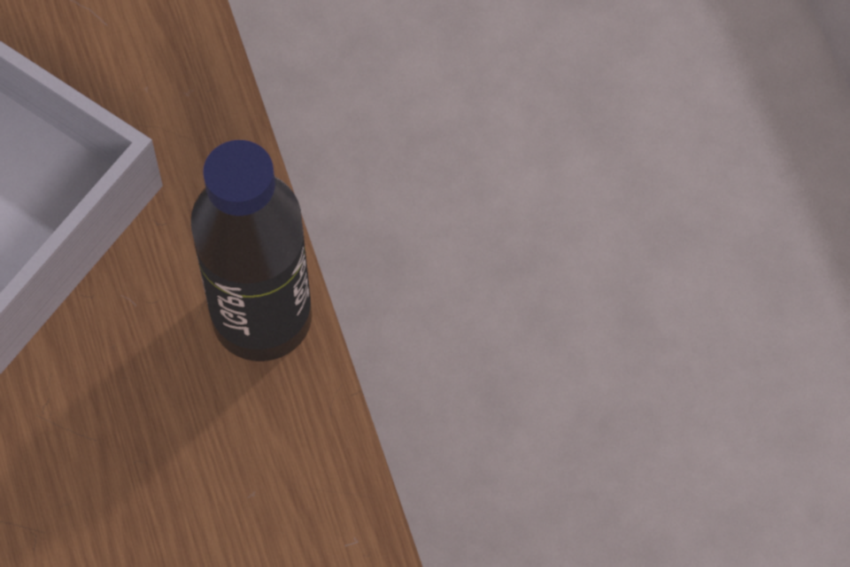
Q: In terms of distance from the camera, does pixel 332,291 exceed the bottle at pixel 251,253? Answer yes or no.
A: yes
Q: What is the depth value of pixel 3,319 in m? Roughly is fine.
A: Its depth is about 0.98 metres.
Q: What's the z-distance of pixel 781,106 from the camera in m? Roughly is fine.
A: 2.09 metres.
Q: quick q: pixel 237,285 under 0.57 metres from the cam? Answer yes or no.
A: no
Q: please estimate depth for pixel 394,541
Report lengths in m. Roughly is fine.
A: Approximately 0.98 metres.
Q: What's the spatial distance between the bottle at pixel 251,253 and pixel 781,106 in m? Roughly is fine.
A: roughly 1.26 metres
